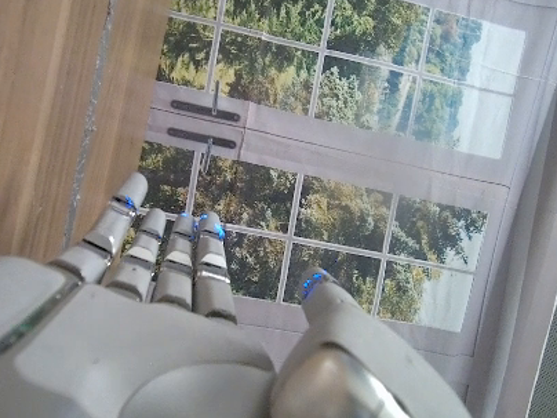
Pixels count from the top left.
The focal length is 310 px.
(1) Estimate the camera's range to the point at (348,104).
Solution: 626 millimetres
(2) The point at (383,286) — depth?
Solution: 648 millimetres
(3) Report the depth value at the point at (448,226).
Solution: 682 millimetres
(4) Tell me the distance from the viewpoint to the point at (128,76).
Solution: 367 millimetres
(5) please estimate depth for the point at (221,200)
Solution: 557 millimetres
